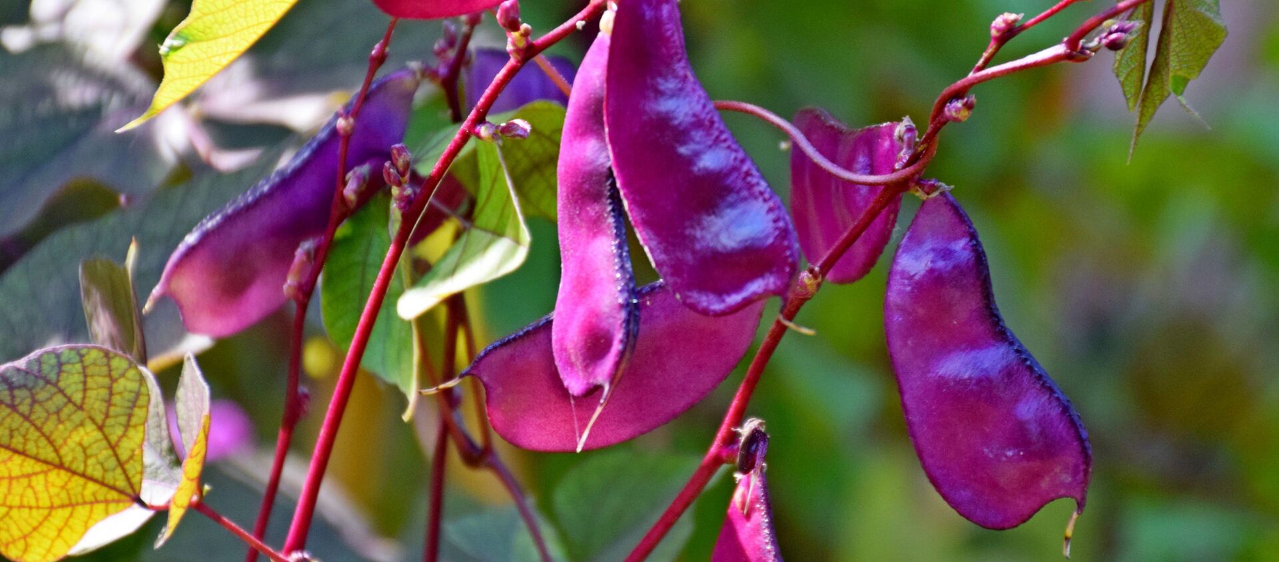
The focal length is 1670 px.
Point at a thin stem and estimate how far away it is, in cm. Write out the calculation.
Position in the image: (813, 150)
Edges: (718, 101), (912, 178)
Span in pixels = √((912 - 718)² + (178 - 101)²) = 209 px
True span ≈ 4.6 cm
Distance from the camera = focal length × true span / span in pixels = 1670 × 4.6 / 209 = 36.8 cm
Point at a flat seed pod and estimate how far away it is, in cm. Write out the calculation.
Position in the image: (590, 243)
Edges: (595, 38), (603, 399)
Span in pixels = √((603 - 595)² + (399 - 38)²) = 361 px
True span ≈ 7.5 cm
Distance from the camera = focal length × true span / span in pixels = 1670 × 7.5 / 361 = 34.7 cm
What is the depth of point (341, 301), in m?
0.426
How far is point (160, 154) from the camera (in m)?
0.507
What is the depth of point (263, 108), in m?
0.530
